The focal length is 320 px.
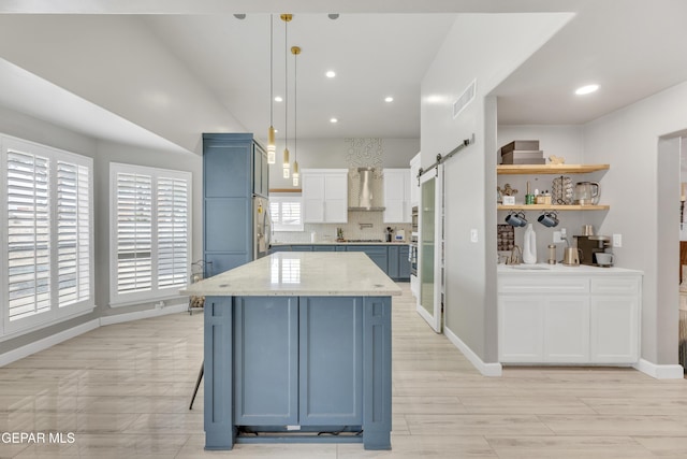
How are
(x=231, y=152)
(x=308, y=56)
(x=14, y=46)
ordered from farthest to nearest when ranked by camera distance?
(x=231, y=152) → (x=308, y=56) → (x=14, y=46)

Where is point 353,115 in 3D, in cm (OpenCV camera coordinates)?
(19, -211, 600)

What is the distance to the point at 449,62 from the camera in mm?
3514

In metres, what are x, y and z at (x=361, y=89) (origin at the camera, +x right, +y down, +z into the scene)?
(0.27, -2.11, 4.89)

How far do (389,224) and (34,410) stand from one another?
6.37 m

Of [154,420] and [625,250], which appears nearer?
[154,420]

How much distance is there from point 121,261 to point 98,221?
0.57 metres

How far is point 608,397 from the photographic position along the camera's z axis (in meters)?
2.40

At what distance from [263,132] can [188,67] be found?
3026mm

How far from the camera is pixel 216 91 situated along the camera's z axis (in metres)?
5.05

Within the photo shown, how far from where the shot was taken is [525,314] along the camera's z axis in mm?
2789

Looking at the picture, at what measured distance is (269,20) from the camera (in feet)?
10.8

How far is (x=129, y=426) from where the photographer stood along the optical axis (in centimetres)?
204

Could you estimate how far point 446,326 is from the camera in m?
3.72

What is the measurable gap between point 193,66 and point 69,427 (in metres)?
4.05

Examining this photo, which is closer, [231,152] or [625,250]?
[625,250]

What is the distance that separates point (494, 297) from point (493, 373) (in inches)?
25.0

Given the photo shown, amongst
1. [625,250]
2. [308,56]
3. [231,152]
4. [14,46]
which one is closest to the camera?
[14,46]

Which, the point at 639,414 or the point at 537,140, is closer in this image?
the point at 639,414

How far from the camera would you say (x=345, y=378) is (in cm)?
187

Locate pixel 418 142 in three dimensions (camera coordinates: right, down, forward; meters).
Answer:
(1.73, -2.02, 7.52)

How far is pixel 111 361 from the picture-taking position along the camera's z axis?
302cm

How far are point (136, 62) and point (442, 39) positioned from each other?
3278mm
